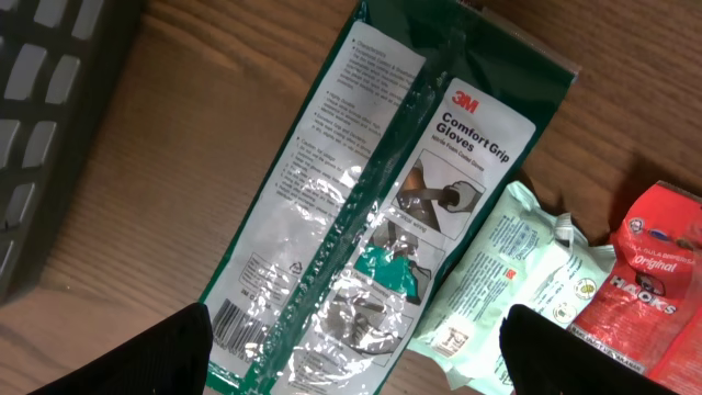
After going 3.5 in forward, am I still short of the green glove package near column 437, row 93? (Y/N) Y.
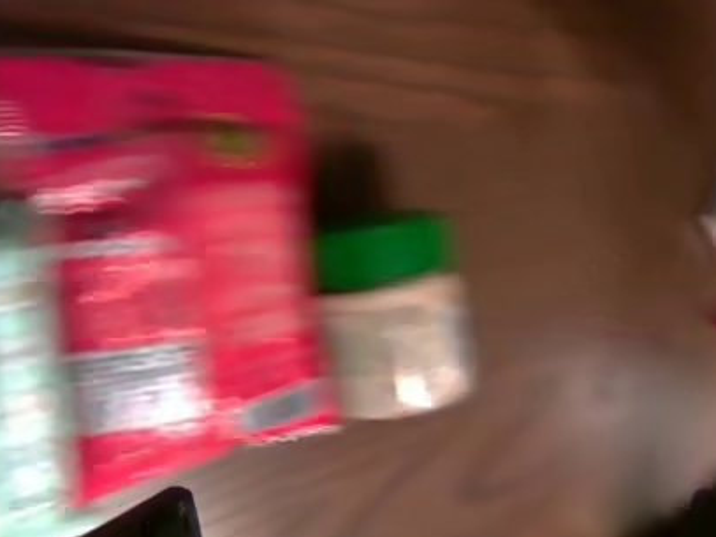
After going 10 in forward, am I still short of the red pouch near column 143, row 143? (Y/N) N.
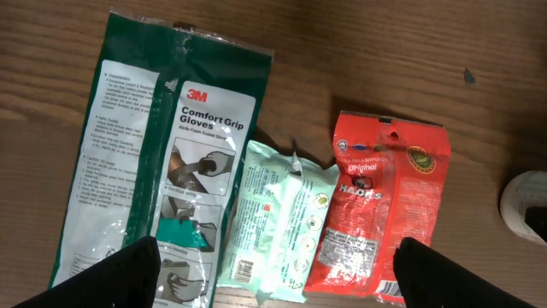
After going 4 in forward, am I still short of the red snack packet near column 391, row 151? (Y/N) Y.
